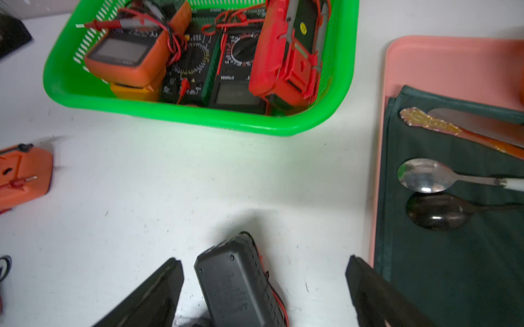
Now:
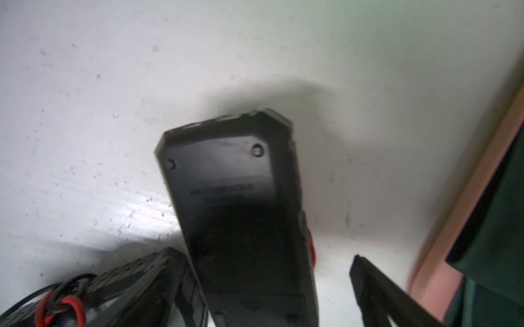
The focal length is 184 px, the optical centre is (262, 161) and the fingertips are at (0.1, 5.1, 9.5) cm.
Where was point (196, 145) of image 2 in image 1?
[209, 259]
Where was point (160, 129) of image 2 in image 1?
[195, 252]
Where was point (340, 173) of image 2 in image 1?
[293, 256]
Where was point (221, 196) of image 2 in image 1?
[222, 282]
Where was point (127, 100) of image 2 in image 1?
[180, 240]
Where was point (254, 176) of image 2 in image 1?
[233, 269]
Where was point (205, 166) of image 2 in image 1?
[214, 269]
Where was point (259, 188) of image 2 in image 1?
[236, 275]
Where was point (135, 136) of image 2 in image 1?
[184, 258]
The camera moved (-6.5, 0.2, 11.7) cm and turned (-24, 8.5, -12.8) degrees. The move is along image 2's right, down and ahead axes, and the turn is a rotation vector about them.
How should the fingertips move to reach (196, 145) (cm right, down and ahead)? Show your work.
Same point in image 1: (209, 259)
Lens distortion: small
With the camera's turn undone = (209, 259) rotated by (24, -8.5, 12.8) degrees = (174, 161)
Parallax in x = 174 - 196 = -22 px
Pixels from centre = 174 - 262 = -88 px
Depth = (focal length * move right - pixels from centre * move ahead) / parallax = (184 * (-6.5) - (-88) * 11.7) / (-22) = (-1196 - (-1029.6)) / (-22) = -166.4 / (-22) = 7.6 cm
Right of the camera = (x - centre x) * depth / focal length = (196 - 262) * 7.6 / 184 = -2.7 cm
Down from the camera = (y - centre y) * depth / focal length = (145 - 161) * 7.6 / 184 = -0.7 cm
Offset = (right, down, depth) - fingertips = (-2.7, -0.7, 7.6) - (0.1, 5.1, 9.5) = (-2.8, -5.8, -1.9) cm
Between the fingers? no
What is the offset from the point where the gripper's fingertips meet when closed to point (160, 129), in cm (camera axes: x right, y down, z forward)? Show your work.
Same point in image 1: (195, 252)
Lens distortion: small, but non-square pixels can throw off triangulation
Depth by eye ~ 12.1 cm
Right of the camera = (x - centre x) * depth / focal length = (160 - 262) * 12.1 / 184 = -6.7 cm
Down from the camera = (y - centre y) * depth / focal length = (129 - 161) * 12.1 / 184 = -2.1 cm
Offset = (right, down, depth) - fingertips = (-6.7, -2.1, 12.1) - (0.1, 5.1, 9.5) = (-6.8, -7.2, 2.6) cm
Between the fingers? no
